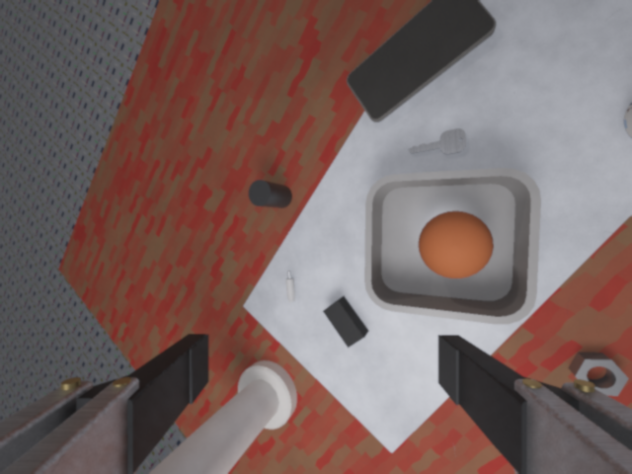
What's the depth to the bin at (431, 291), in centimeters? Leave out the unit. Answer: 32.7
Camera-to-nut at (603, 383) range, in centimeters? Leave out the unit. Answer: 26.5
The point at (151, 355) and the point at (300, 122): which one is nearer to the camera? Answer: point at (300, 122)
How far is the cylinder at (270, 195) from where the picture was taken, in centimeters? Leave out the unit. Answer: 34.6
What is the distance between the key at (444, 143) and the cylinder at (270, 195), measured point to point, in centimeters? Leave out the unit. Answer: 20.5
